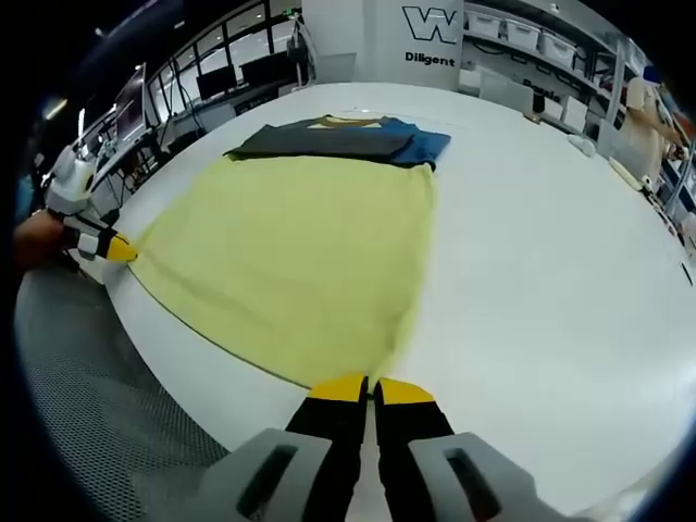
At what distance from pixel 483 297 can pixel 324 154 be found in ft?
0.845

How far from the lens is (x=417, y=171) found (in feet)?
0.780

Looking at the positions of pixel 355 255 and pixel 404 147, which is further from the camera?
pixel 404 147

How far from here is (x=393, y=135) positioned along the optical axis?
0.303 m

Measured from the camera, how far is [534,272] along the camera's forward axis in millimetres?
156

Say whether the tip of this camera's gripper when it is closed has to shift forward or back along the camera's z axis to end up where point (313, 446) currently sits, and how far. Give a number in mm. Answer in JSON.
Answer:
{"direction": "back", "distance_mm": 73}

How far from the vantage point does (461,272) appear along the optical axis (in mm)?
160

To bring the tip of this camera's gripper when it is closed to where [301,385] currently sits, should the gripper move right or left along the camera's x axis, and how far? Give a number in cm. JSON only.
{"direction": "left", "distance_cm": 4.6}

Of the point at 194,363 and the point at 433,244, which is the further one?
the point at 433,244

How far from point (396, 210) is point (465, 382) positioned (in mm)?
153

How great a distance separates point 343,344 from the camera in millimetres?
134

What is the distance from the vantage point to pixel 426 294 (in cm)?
15.1

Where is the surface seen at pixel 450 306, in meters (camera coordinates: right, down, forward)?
(0.060, 0.022, 0.145)

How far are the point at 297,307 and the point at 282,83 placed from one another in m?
2.679

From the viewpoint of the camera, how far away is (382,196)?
0.215 m

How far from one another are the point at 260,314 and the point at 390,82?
2.795 metres

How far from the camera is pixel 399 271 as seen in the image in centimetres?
16.3

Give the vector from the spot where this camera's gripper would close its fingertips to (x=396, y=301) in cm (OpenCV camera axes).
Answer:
(1.2, -3.6, 2.1)

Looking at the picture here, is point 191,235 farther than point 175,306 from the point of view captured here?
Yes

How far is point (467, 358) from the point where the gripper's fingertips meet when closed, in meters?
0.054

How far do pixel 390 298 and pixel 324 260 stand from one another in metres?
0.058

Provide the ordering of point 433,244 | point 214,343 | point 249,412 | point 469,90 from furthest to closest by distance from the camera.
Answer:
point 469,90
point 433,244
point 214,343
point 249,412

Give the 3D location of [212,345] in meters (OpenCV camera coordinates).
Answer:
(-0.107, 0.052, 0.134)

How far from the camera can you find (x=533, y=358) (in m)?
0.116

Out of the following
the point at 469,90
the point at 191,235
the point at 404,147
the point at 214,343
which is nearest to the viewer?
the point at 214,343

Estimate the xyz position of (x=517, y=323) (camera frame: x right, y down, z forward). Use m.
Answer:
(0.110, 0.036, 0.132)

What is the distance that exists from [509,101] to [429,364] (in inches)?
76.99
